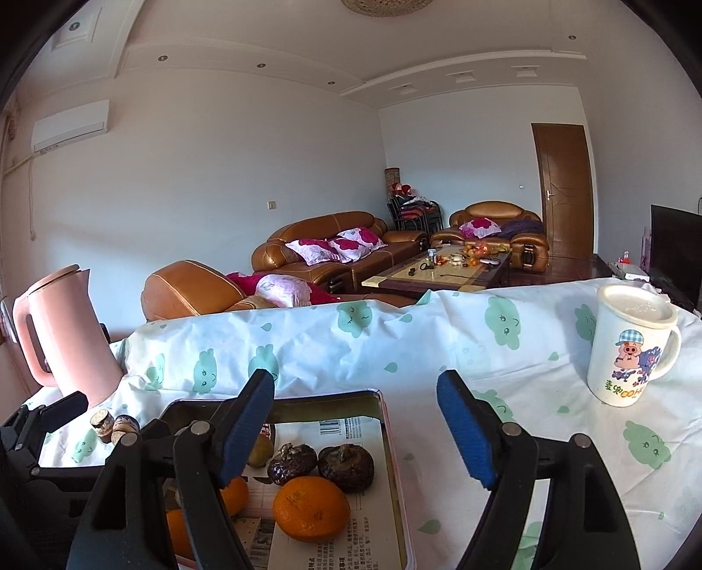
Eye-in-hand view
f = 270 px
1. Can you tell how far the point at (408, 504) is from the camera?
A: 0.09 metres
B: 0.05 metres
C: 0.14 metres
C
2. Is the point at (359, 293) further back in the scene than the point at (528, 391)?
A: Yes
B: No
A
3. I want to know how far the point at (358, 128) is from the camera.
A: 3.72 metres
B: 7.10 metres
A
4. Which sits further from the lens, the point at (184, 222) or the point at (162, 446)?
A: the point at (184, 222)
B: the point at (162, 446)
A
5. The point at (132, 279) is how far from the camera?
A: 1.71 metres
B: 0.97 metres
A
